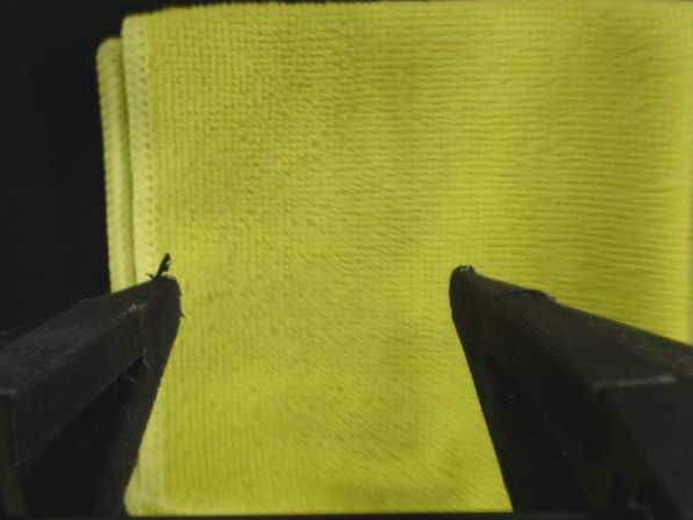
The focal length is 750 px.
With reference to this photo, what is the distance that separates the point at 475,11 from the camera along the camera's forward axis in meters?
0.190

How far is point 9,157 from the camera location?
21.3 centimetres

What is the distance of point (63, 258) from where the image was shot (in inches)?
8.52

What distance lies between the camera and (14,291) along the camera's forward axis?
218 mm
